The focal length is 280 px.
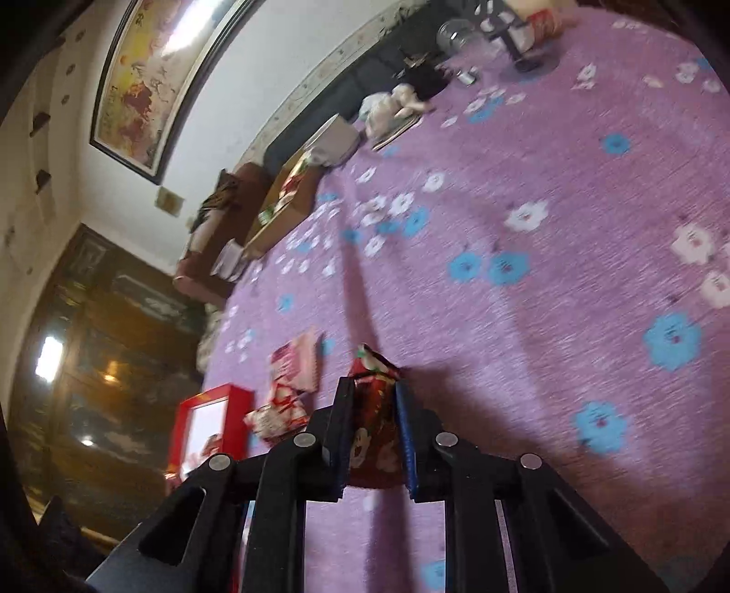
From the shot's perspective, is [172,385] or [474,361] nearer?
[474,361]

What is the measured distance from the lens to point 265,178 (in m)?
1.576

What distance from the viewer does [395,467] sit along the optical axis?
10.2 centimetres

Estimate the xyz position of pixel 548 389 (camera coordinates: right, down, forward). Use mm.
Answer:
(73, 31, 97)

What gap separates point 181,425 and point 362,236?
460mm

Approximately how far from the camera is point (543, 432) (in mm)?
90

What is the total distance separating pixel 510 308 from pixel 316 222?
280 millimetres

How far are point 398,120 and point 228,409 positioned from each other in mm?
411

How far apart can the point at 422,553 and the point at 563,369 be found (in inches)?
4.19

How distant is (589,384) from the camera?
0.276 feet

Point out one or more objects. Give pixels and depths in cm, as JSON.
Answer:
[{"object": "red packet", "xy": [374, 429], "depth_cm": 10.5}]

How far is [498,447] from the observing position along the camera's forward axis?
101mm

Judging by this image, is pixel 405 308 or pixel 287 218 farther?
pixel 287 218

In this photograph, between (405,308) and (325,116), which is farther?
(325,116)

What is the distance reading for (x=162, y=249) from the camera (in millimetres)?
2476

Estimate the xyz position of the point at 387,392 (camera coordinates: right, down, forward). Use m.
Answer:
(0.006, 0.032, 0.111)

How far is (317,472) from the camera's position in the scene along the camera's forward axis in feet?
0.235

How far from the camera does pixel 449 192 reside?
0.194 m
